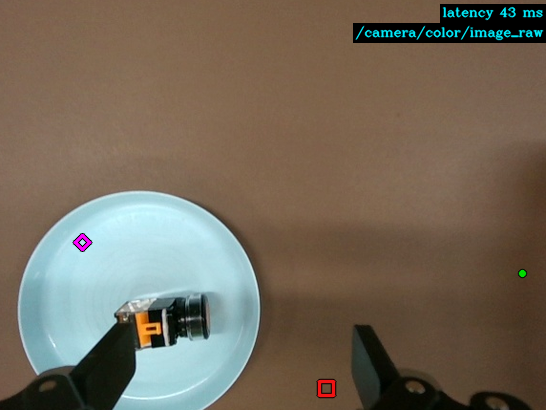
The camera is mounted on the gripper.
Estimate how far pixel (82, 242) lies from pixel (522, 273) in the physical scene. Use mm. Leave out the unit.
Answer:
377
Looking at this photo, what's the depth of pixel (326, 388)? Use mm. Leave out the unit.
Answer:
316
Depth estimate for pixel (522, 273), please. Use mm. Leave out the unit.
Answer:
328
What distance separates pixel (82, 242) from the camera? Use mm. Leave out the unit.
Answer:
294
